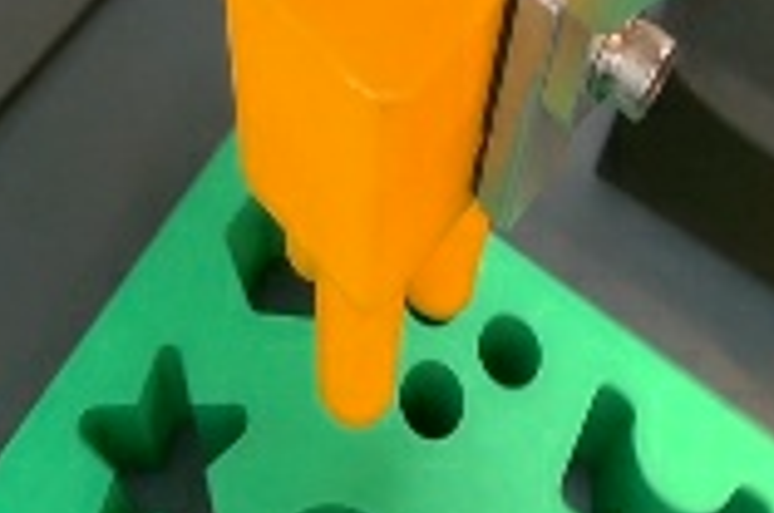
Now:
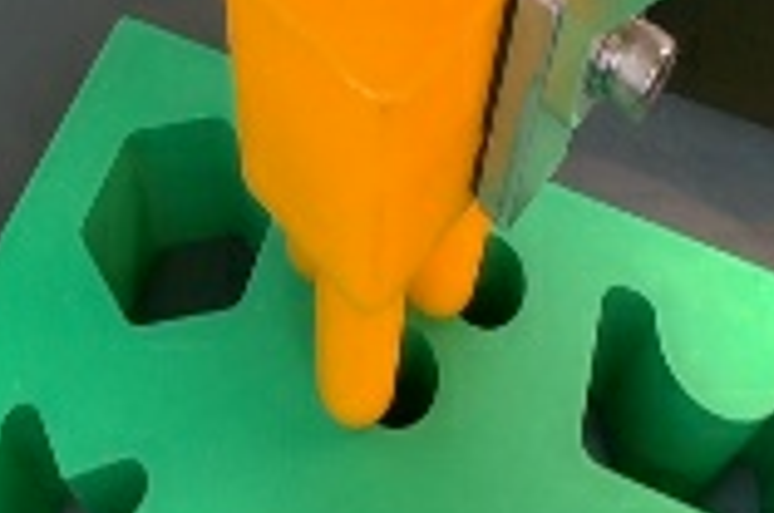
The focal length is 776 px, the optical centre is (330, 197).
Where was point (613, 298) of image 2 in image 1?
[606, 392]
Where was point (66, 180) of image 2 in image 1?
[217, 192]
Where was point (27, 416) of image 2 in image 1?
[171, 354]
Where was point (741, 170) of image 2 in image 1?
[750, 322]
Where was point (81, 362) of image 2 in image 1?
[212, 327]
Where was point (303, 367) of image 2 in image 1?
hidden
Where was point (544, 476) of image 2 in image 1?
[527, 503]
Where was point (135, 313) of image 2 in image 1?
[247, 300]
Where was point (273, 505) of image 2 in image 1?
[331, 465]
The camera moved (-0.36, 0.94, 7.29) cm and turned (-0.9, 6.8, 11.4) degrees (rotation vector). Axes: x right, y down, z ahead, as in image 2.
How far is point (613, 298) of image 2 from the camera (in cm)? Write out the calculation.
In image 1: (606, 392)
Lens distortion: small, but non-square pixels can throw off triangulation
Depth by eye ≈ 20.3 cm
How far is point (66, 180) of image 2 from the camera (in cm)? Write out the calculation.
In image 1: (217, 192)
Lens distortion: small
Corrected for the turn = (217, 192) rotated by (0.9, -6.8, -11.4) degrees = (122, 212)
Shift in x = 122 - 66 = 56 px
Pixels from centre = 122 - 330 = -208 px
Depth = (focal length · move right - pixels from centre · move ahead) / shift = (776 · (-0.36) - (-208) · 7.29) / 56 = (-279.36 - (-1516.32)) / 56 = 1236.96 / 56 = 22.1 cm
